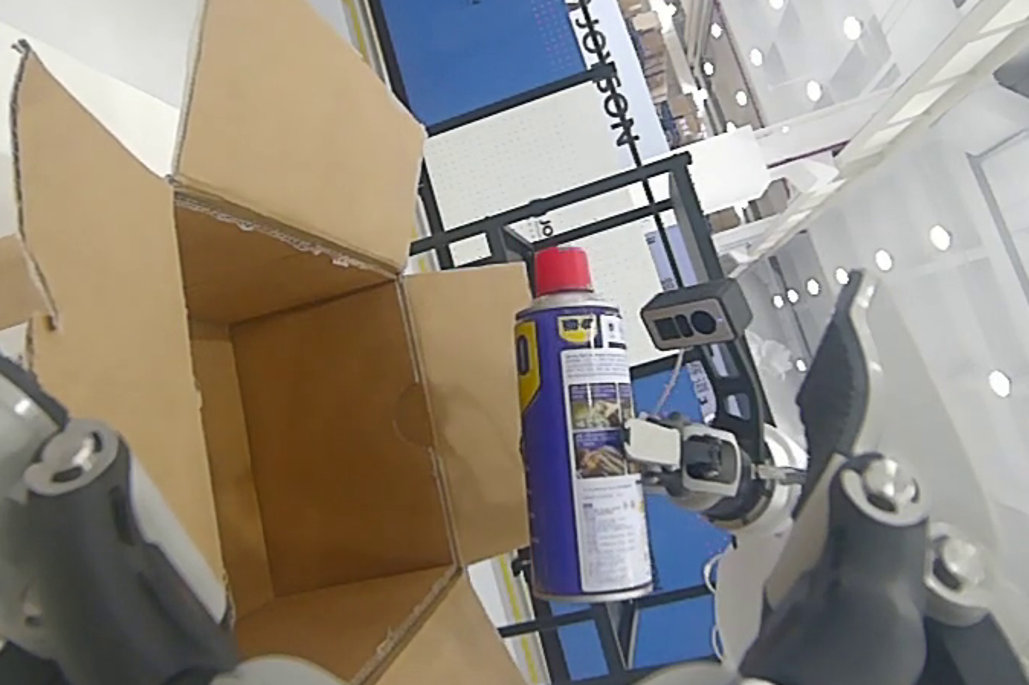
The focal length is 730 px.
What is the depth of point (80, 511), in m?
0.073
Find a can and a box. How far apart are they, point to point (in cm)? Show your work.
Can: at (574, 383), depth: about 40.3 cm
Box: at (318, 405), depth: about 52.6 cm
Offset in the image plane: about 17.4 cm
Depth offset = 52.6 - 40.3 = 12.3 cm
Total distance = sqrt(offset in the image plane^2 + depth offset^2) = sqrt(17.4^2 + 12.3^2) = 21.3 cm
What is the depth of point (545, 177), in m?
3.626
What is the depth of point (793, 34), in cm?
557.8
